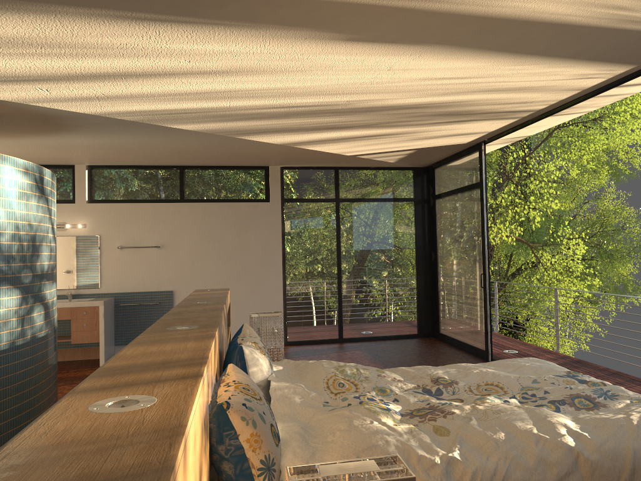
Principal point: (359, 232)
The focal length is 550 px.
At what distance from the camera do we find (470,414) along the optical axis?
222cm

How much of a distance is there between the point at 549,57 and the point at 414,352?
4604 millimetres

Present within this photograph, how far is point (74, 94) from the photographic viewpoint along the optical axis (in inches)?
87.9

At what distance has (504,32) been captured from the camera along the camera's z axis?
2437mm

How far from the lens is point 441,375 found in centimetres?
298

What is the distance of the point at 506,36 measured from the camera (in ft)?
8.19

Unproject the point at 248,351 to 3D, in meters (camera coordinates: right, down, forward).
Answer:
(-0.52, 0.55, 2.57)

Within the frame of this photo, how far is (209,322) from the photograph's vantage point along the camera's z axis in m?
2.63

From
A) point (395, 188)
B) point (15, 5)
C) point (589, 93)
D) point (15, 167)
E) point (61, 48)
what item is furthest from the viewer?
point (395, 188)

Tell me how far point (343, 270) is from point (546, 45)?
5405 mm

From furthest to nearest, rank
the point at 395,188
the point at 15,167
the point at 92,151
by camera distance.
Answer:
the point at 395,188 > the point at 92,151 > the point at 15,167

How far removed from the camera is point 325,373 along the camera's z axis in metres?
2.75

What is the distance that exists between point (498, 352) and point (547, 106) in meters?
3.29

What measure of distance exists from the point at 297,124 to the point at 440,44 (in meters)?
1.39

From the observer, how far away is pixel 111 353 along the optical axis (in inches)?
270

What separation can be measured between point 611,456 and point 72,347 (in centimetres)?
674

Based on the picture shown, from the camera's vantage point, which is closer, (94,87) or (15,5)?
(15,5)

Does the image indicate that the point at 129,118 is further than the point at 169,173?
No

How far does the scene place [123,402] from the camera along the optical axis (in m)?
13.4

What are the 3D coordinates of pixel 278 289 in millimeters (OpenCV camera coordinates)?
(-1102, 772, 7522)

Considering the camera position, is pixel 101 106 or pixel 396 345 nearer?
pixel 101 106

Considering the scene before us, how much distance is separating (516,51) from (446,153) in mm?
4120

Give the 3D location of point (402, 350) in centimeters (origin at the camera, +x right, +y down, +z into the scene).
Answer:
(55, 151, 708)
